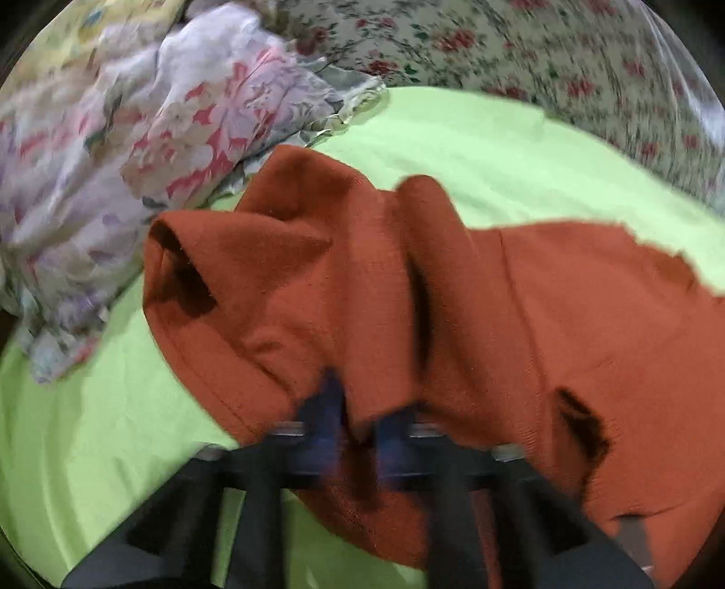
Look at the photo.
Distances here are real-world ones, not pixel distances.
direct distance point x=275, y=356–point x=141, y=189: 16.8 centimetres
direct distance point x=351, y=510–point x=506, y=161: 27.6 centimetres
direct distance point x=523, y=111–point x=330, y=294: 34.6 centimetres
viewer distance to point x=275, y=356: 11.9 centimetres
